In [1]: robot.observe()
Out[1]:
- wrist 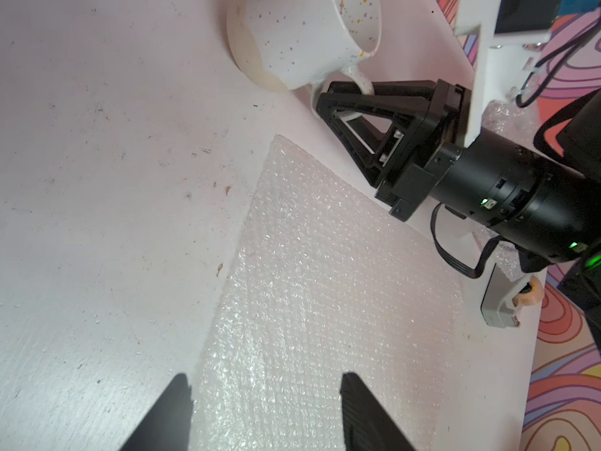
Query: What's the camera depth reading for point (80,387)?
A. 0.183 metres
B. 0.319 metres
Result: A
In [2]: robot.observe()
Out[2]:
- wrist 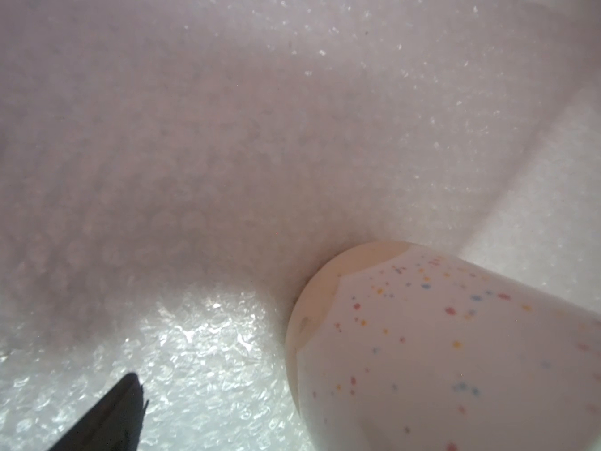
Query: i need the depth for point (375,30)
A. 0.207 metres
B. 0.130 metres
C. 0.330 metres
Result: B
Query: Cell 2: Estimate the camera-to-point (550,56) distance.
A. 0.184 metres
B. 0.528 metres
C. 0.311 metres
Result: A
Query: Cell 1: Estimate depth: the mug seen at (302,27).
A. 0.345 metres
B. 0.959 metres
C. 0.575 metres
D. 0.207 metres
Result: D
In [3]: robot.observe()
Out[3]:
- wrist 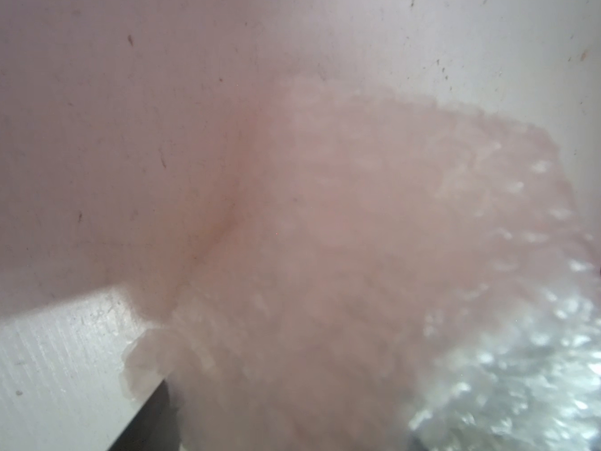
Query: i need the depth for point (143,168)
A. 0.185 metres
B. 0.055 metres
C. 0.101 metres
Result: C
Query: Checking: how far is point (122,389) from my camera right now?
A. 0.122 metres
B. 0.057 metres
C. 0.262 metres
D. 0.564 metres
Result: A
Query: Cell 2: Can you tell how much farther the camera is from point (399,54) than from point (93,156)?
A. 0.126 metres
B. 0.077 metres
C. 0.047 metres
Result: C
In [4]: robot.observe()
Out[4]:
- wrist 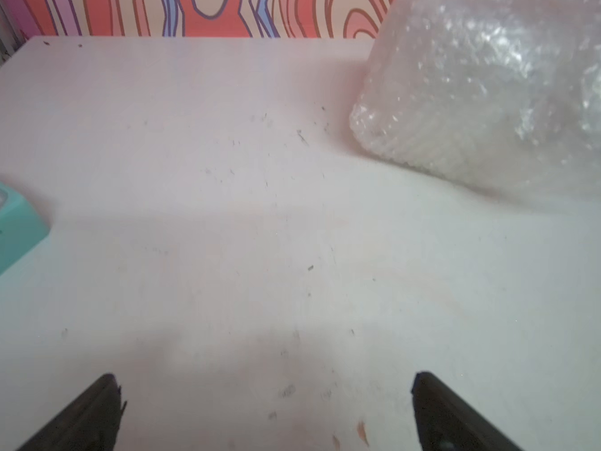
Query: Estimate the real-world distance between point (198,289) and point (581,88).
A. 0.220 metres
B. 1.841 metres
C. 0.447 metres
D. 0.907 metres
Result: A
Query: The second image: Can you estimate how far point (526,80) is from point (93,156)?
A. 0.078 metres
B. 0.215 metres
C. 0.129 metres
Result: B
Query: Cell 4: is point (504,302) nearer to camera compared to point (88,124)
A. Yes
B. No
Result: A
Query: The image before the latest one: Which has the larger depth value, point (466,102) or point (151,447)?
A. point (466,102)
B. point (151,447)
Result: A
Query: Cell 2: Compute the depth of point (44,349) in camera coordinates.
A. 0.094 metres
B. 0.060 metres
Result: A
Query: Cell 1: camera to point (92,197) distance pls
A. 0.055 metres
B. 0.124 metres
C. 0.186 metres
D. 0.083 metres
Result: C
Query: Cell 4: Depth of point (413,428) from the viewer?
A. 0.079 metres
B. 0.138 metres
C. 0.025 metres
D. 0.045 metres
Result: B
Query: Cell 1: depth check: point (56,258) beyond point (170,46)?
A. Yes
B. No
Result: B
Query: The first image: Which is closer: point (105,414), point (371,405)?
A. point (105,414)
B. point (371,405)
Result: B
